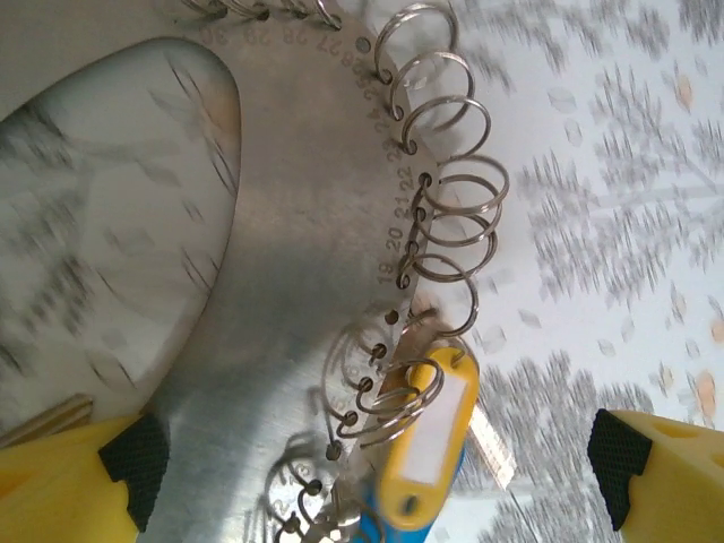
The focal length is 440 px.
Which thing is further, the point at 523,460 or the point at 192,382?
the point at 523,460

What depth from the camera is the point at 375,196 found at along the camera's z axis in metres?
0.116

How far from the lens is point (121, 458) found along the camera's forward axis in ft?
0.267

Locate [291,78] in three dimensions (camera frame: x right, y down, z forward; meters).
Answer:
(-0.018, -0.047, 0.107)

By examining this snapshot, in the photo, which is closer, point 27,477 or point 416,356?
point 27,477

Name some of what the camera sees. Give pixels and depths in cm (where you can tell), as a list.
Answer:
- blue tag (412, 536)
- floral worktop (611, 226): 15.1 cm
- yellow key (430, 436): 12.1 cm

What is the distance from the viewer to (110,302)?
3.67 inches

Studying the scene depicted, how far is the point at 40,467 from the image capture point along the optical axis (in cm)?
7.1

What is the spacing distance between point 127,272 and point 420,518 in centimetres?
9.5

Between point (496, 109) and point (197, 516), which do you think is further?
point (496, 109)

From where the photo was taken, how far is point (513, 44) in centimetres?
13.3

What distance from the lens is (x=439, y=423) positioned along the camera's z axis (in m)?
0.122

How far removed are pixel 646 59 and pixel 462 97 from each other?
84 mm

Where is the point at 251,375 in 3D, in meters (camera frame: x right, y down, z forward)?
(-0.027, 0.024, 0.105)

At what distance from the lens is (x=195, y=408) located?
0.100 meters

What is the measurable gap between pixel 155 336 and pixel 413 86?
3.59 inches

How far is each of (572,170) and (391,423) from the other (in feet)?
0.326

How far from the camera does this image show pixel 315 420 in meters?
0.111
